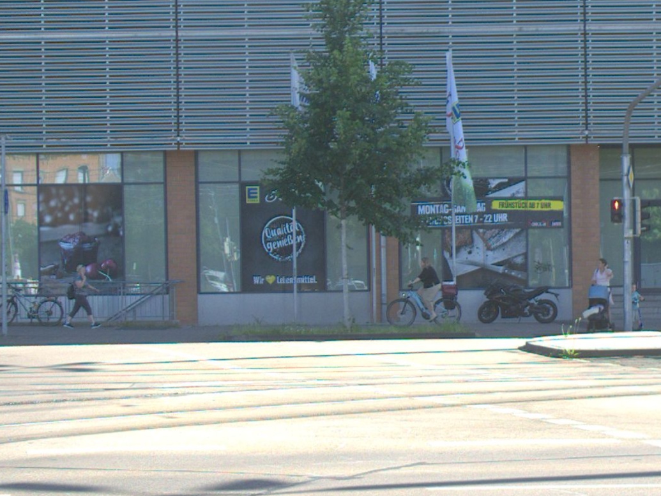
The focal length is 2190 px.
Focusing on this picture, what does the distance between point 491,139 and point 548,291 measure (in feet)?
14.8

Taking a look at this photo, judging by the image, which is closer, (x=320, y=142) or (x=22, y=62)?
(x=320, y=142)

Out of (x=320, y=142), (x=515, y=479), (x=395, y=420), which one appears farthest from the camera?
(x=320, y=142)

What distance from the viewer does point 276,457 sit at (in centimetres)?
1561

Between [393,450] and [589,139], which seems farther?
[589,139]

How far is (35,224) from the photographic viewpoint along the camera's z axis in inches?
2303

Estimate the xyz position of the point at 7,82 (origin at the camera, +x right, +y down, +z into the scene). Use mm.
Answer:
(-8510, -4313, 57798)

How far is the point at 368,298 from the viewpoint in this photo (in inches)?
2282

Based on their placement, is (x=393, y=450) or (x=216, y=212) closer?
(x=393, y=450)

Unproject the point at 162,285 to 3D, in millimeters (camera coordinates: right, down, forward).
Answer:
(-4472, 981, 58199)

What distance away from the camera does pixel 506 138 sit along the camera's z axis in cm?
5746

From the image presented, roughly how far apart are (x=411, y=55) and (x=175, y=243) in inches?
314

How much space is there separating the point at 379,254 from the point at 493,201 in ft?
13.8

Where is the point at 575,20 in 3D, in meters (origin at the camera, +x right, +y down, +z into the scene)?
(6.44, -5.91, 57.46)

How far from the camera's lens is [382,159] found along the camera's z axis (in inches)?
1969

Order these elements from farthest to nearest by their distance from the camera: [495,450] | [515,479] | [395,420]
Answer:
[395,420] > [495,450] > [515,479]

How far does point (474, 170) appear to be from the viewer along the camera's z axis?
165 feet

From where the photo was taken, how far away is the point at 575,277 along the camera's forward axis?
5806cm

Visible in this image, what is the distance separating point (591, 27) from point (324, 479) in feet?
145

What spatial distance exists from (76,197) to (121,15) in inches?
194

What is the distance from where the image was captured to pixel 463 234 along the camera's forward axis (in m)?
58.1

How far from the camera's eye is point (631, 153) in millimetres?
60126

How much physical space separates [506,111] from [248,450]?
42075mm
